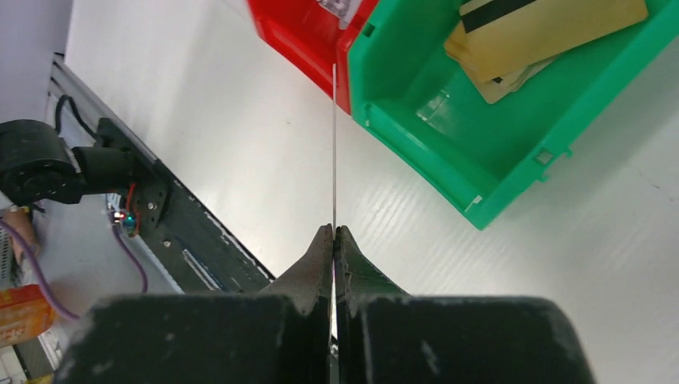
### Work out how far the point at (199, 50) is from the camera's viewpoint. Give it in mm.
Approximately 390 mm.

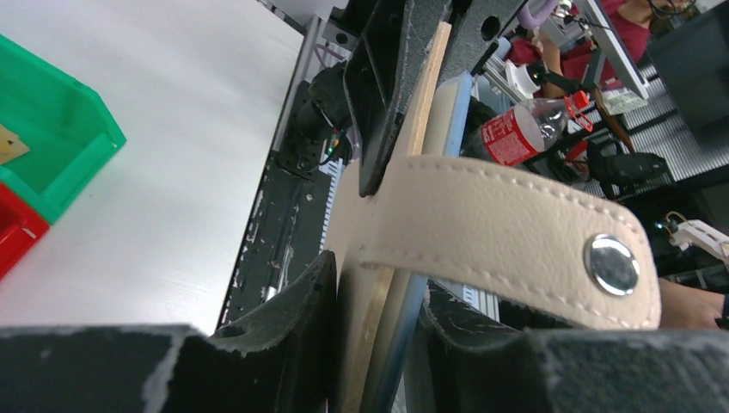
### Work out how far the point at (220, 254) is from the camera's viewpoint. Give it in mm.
Approximately 469 mm.

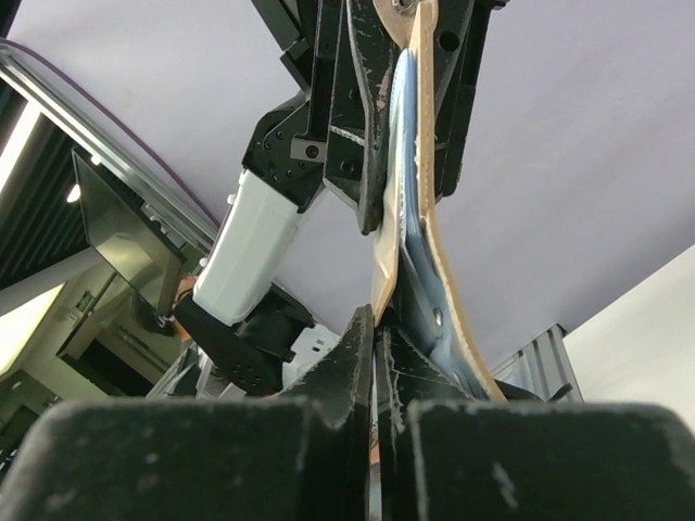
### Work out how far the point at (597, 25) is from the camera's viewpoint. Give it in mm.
Approximately 553 mm.

